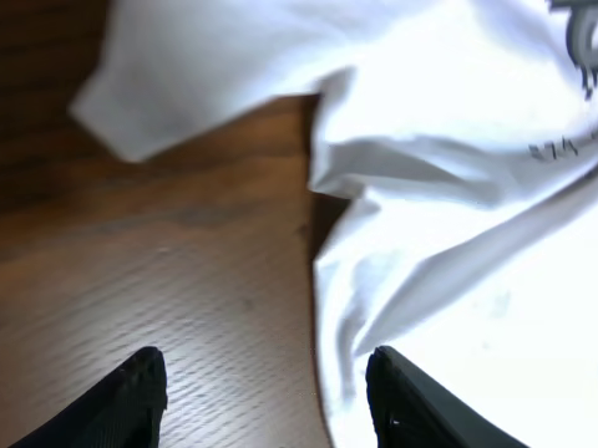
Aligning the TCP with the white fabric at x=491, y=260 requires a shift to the right.
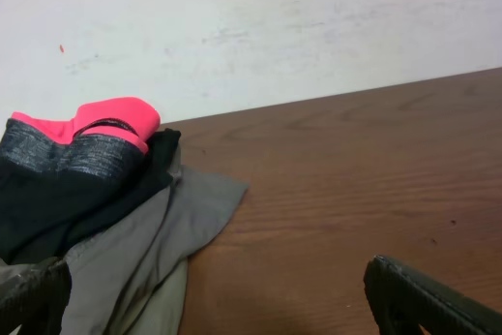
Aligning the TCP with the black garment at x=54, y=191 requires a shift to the left.
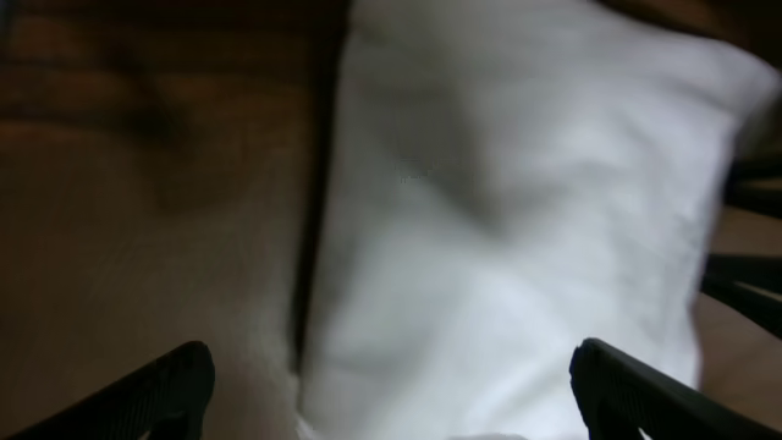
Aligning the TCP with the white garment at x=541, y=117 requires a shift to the right.
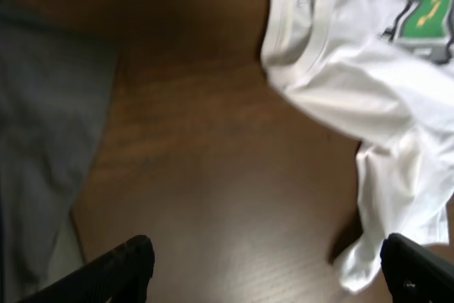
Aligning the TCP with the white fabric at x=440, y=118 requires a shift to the right.
